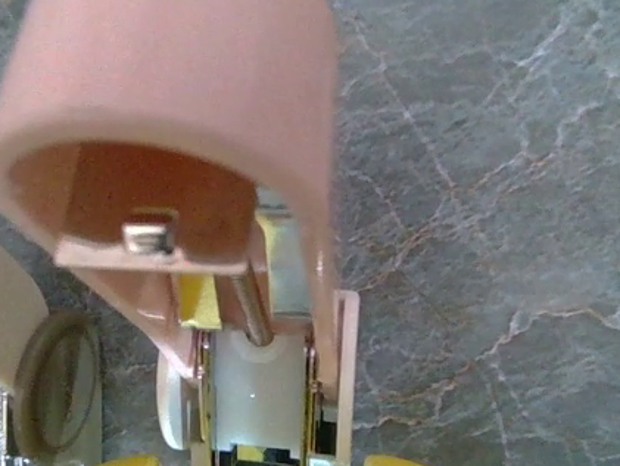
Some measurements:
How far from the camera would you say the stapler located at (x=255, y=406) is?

83 mm.

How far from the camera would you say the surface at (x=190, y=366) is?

79 mm.

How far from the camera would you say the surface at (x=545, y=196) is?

95 mm.

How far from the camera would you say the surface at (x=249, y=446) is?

87 mm.

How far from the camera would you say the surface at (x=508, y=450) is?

99 mm.

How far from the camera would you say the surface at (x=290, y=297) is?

69 mm.

